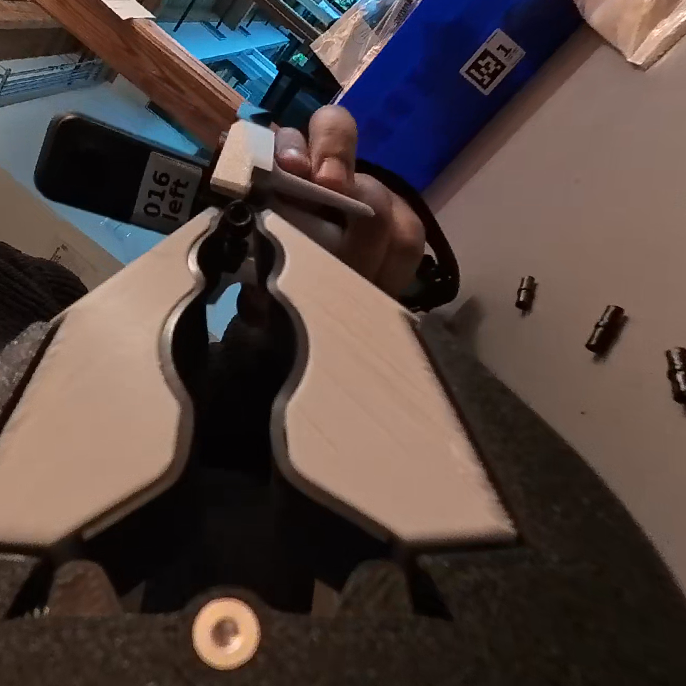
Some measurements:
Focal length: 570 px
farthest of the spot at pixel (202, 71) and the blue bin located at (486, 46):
The spot at pixel (202, 71)
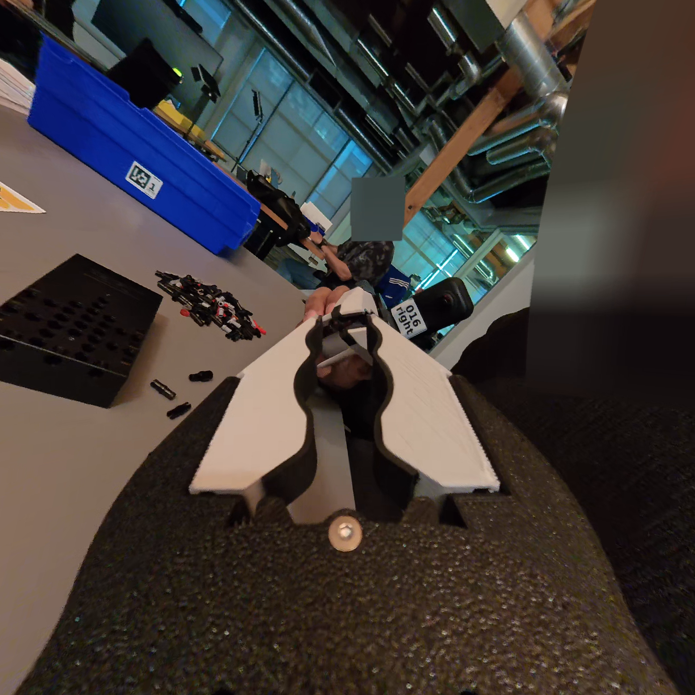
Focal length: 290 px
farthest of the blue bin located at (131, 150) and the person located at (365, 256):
The person
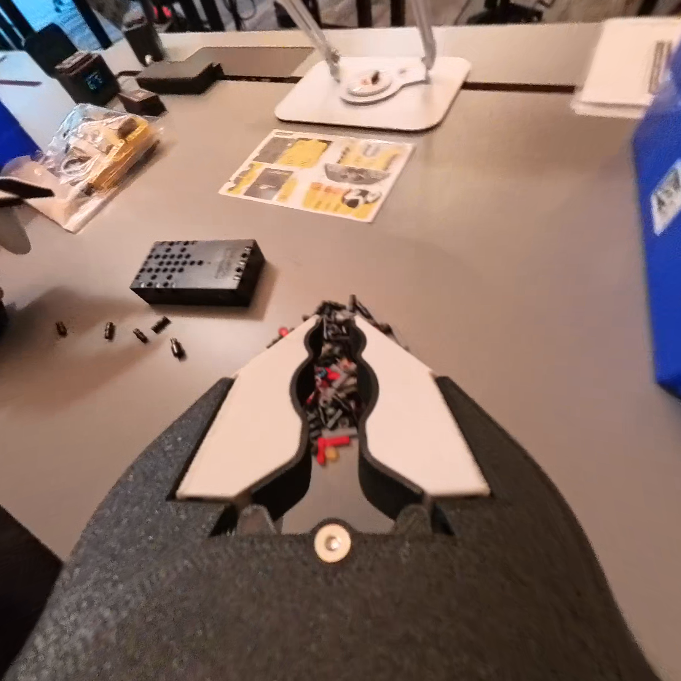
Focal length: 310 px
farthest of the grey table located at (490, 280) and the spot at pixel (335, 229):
The spot at pixel (335, 229)
